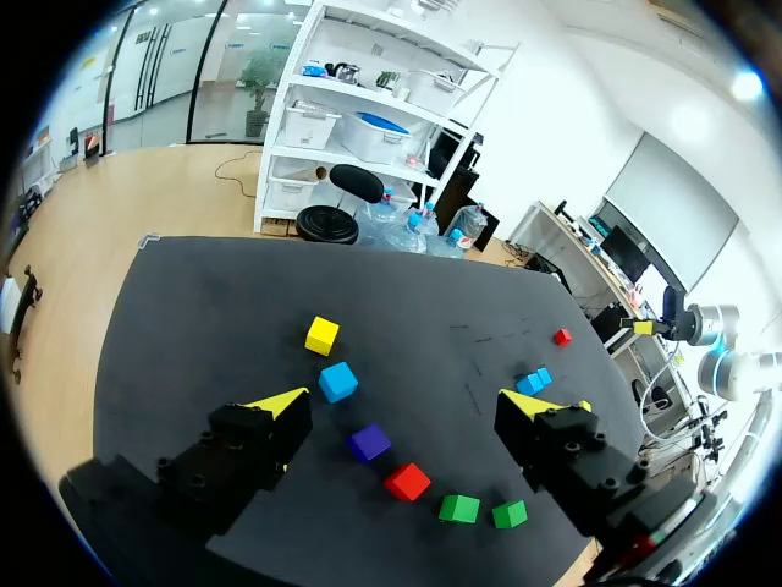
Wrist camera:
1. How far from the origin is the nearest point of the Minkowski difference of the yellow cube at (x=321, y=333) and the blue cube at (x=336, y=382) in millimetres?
23
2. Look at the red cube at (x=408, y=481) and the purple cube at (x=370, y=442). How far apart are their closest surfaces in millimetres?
25
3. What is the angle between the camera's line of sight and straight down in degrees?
49
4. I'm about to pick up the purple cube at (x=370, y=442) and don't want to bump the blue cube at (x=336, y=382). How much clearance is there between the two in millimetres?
40
